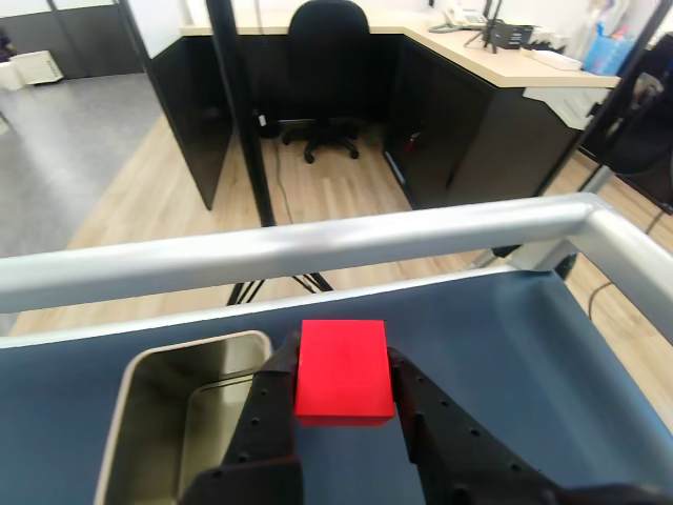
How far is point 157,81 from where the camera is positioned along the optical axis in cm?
84.8

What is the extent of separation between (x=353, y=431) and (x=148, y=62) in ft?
3.72

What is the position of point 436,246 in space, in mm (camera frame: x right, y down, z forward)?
(92, -5, 220)

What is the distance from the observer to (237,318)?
0.26 meters

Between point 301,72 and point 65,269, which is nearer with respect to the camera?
point 65,269

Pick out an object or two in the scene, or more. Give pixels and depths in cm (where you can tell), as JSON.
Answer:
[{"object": "red cube", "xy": [341, 372], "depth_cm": 11.3}, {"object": "silver rail", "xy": [314, 247], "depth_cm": 20.3}, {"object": "container", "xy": [172, 422]}]

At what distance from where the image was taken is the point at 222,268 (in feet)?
0.66

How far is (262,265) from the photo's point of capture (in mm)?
205

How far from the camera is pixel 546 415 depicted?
209 millimetres

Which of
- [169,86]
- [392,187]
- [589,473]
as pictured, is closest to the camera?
[589,473]

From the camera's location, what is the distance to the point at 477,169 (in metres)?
0.88

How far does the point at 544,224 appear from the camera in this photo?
8.79 inches

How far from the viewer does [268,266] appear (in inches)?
8.12

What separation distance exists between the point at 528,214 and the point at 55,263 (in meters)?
0.38

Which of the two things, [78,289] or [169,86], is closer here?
[78,289]

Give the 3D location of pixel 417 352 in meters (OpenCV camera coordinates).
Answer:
(0.081, 0.092, 0.236)

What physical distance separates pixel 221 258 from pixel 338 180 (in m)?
1.25

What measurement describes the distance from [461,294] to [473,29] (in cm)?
132.0
